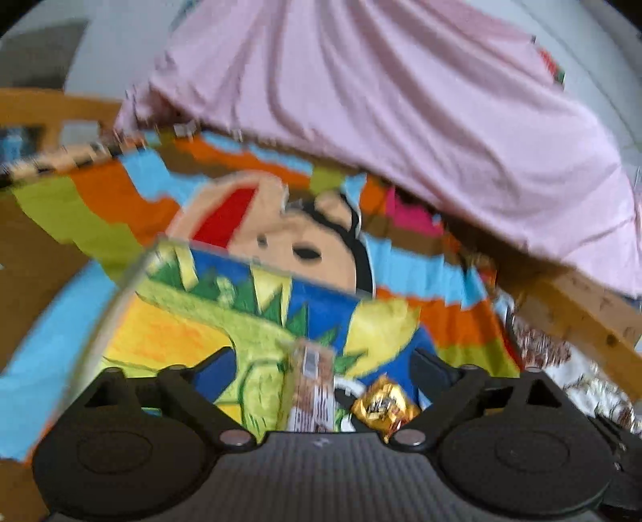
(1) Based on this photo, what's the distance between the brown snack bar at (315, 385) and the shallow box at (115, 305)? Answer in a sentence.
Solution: Measured in 3D, the distance from the brown snack bar at (315, 385) to the shallow box at (115, 305) is 188mm.
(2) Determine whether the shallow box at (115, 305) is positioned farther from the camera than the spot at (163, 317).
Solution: no
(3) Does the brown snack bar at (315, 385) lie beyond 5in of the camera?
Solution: yes
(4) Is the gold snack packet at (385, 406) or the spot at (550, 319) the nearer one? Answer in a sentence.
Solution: In the comparison between the gold snack packet at (385, 406) and the spot at (550, 319), the closer to the camera is the gold snack packet at (385, 406).
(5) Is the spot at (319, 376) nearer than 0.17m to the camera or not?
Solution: no
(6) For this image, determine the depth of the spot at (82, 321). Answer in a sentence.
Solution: The camera sees the spot at (82, 321) at a depth of 177mm.
